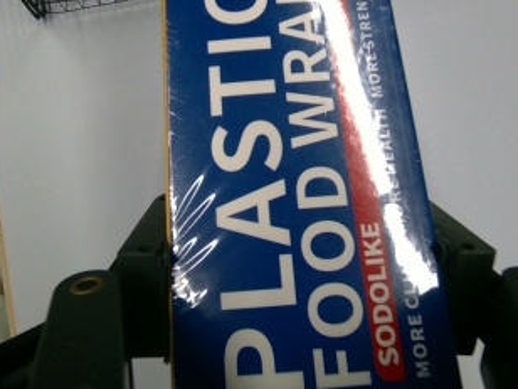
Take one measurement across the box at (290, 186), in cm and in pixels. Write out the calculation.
True span ≈ 5.4 cm
Endpoints: (167, 188), (424, 185)
Apparent span = √((424 - 167)² + (188 - 185)²) = 257 px
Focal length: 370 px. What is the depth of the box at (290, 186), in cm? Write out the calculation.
Depth = focal length · true span / apparent span = 370 · 5.4 / 257 = 7.8 cm
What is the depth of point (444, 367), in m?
0.07
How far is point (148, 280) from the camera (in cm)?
6.9
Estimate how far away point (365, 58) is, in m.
0.08
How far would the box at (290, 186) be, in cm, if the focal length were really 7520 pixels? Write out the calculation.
Depth = focal length · true span / apparent span = 7520 · 5.4 / 257 = 158.0 cm
